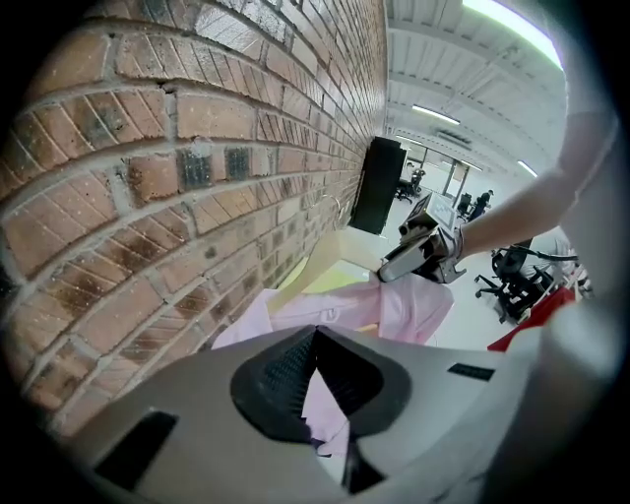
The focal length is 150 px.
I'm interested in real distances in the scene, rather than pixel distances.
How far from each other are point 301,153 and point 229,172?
0.221 m

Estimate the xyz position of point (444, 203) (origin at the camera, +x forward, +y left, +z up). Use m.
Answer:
(0.209, -0.229, 0.085)

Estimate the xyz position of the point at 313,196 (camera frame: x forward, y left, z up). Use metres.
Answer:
(0.504, 0.009, 0.192)

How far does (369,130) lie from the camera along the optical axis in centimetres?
123.8

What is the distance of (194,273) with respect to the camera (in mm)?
176

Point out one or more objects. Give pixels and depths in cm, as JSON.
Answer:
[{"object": "shirt", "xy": [394, 306], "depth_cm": 21.0}]

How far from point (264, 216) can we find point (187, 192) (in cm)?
16.4

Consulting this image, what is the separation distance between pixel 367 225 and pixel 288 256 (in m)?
1.691

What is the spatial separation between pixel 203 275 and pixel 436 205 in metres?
0.394

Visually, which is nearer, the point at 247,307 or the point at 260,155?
the point at 260,155

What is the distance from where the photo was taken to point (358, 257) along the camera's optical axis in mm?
219

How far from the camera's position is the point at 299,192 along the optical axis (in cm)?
40.0

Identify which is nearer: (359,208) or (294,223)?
(294,223)

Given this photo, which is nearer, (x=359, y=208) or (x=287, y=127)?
(x=287, y=127)

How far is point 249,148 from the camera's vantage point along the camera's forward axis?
7.54 inches

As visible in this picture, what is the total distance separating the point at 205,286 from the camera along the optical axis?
0.657 ft

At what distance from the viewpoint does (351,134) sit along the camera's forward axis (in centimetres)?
69.2

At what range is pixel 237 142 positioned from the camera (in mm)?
168
